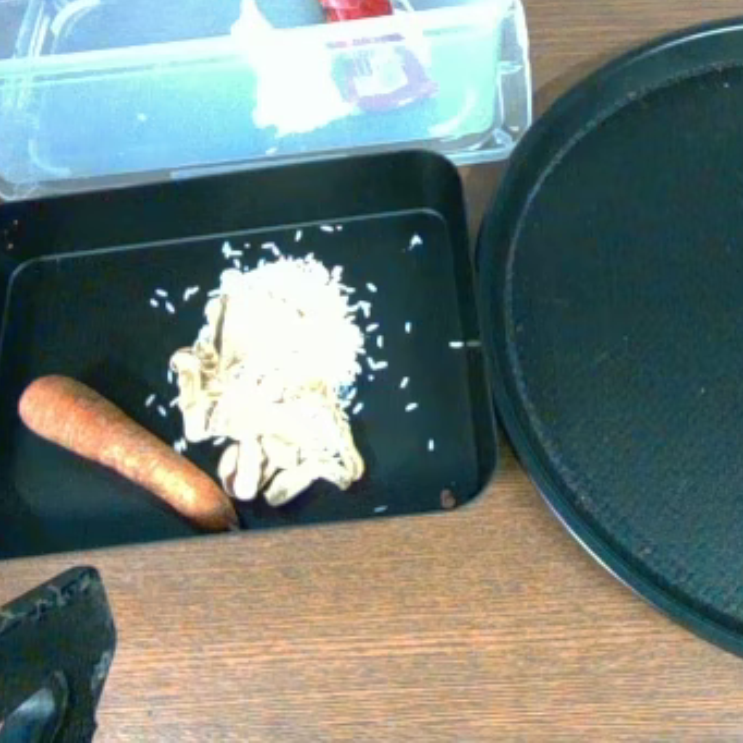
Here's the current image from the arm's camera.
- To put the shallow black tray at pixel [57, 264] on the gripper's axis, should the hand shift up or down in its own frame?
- Down.
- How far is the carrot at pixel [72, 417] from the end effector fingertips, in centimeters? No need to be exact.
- Approx. 29 cm.
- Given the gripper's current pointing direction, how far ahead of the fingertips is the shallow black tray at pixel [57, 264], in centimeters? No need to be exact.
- Approx. 31 cm.
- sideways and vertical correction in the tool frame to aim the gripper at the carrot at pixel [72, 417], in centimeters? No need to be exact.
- 18 cm left, 10 cm down.
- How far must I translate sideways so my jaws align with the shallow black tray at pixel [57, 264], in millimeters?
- 226 mm left.
